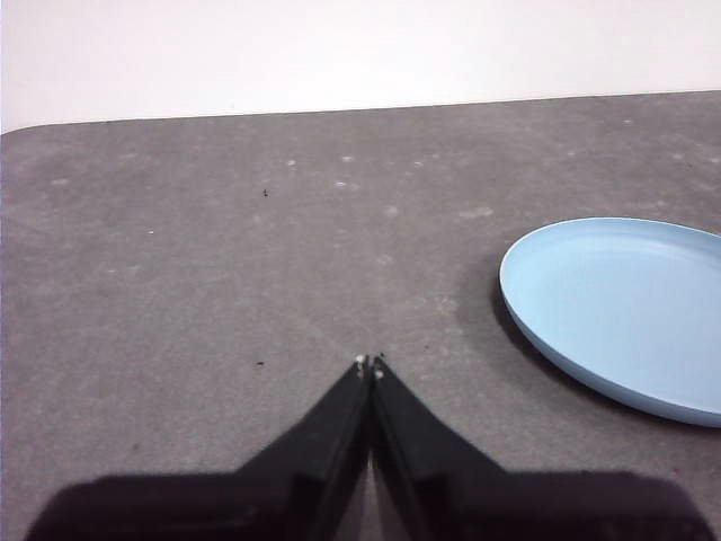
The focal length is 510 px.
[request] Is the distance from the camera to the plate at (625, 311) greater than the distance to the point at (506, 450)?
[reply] Yes
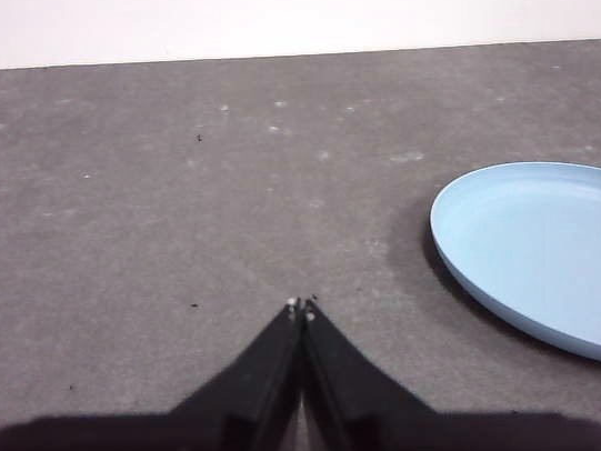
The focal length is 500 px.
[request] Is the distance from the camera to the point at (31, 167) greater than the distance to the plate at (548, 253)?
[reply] Yes
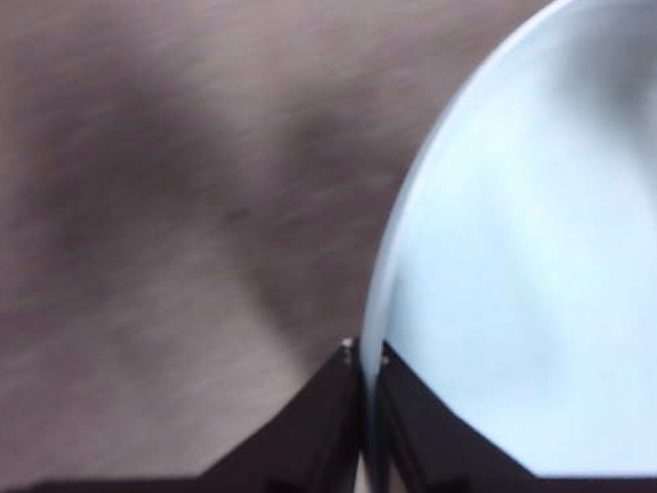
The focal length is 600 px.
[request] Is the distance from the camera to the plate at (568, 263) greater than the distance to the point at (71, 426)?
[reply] No
